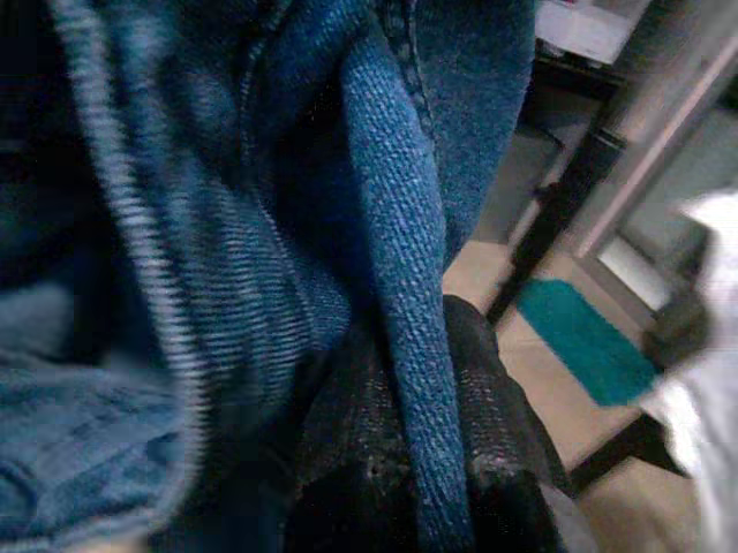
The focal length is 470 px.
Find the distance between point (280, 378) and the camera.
The distance between the lens and point (280, 378) is 0.074 metres.
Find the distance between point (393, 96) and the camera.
The distance between the lens and point (393, 96) is 0.066 metres.
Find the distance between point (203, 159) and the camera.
The distance between the lens and point (203, 159) is 0.062 metres.
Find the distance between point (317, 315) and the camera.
The distance between the lens and point (317, 315) is 0.084 metres.
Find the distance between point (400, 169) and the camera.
The distance between the lens and point (400, 169) is 0.065 metres.
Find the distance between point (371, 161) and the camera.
The distance between the lens and point (371, 161) is 0.065 metres.
